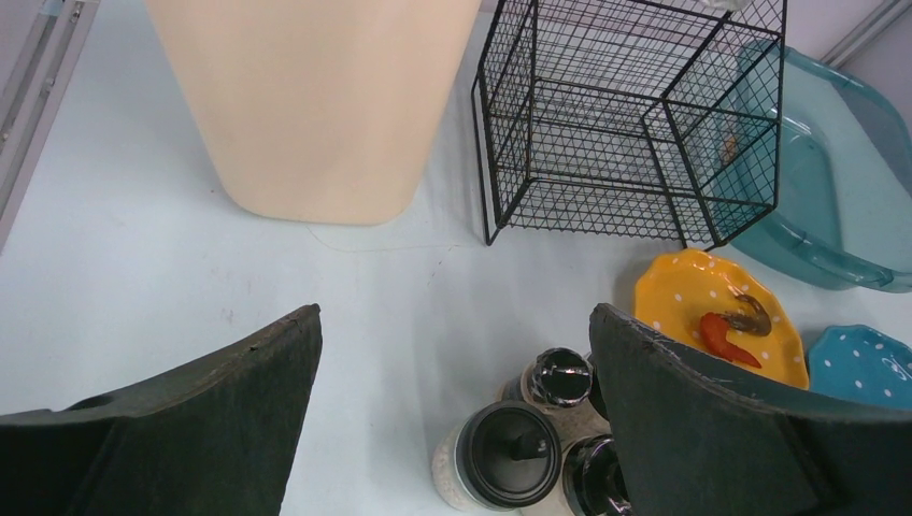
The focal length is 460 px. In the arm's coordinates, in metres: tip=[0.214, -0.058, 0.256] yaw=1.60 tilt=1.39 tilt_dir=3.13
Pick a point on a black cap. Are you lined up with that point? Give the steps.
Black cap: at (508, 446)
Where the gripper would land if it went straight down: (386, 437)
Offset right in the picture ≈ 0.063 m
Offset up in the picture ≈ -0.020 m
Picture right, in the arm's axes = (cos(yaw), sin(yaw)) = (cos(1.60), sin(1.60)) = (-0.029, 1.000)
Picture up, in the arm's axes = (-sin(yaw), cos(yaw)) = (-1.000, -0.029)
Move = offset right × picture right + offset up × picture up = 0.063 × (-0.029, 1.000) + (-0.020) × (-1.000, -0.029) = (0.018, 0.064) m
Target = tip + move = (0.214, -0.058) + (0.018, 0.064) = (0.232, 0.006) m
Length of the move = √(0.018² + 0.064²) = 0.066 m
Lined up (within 0.02 m)? 0.066 ≥ 0.02, so no
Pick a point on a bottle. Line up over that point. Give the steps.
Bottle: at (590, 491)
Where the gripper would land if it went straight down: (386, 437)
Offset right in the picture ≈ 0.112 m
Offset up in the picture ≈ -0.044 m
Picture right, in the arm's axes = (cos(yaw), sin(yaw)) = (cos(1.60), sin(1.60)) = (-0.029, 1.000)
Picture up, in the arm's axes = (-sin(yaw), cos(yaw)) = (-1.000, -0.029)
Move = offset right × picture right + offset up × picture up = 0.112 × (-0.029, 1.000) + (-0.044) × (-1.000, -0.029) = (0.041, 0.113) m
Target = tip + move = (0.214, -0.058) + (0.041, 0.113) = (0.255, 0.055) m
Length of the move = √(0.041² + 0.113²) = 0.120 m
Lined up already (within 0.02 m)? 0.120 ≥ 0.02, so no
